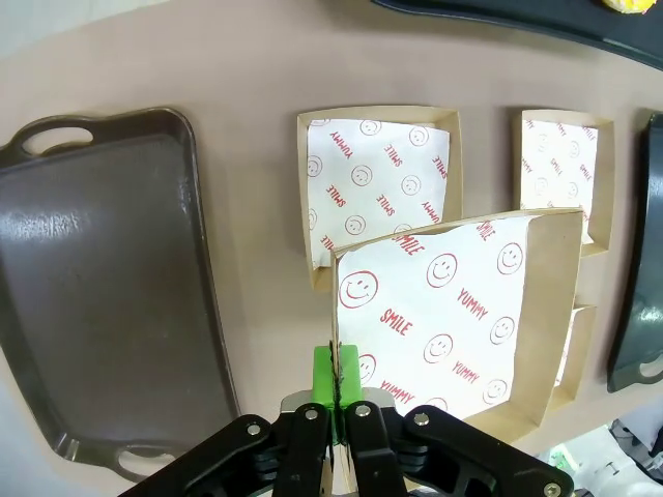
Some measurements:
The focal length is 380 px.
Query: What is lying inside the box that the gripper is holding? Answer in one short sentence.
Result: A white paper sheet printed with red smiley faces and words is inside the box.
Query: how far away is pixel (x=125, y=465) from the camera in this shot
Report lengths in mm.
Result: Somewhere near 369mm.
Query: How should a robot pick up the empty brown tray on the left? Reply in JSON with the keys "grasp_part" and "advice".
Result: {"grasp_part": "a handle with a cut-out at the end of the tray", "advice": "grip the handle firmly and keep the tray level while lifting"}
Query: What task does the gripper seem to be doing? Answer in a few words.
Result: Moving a paper-lined box
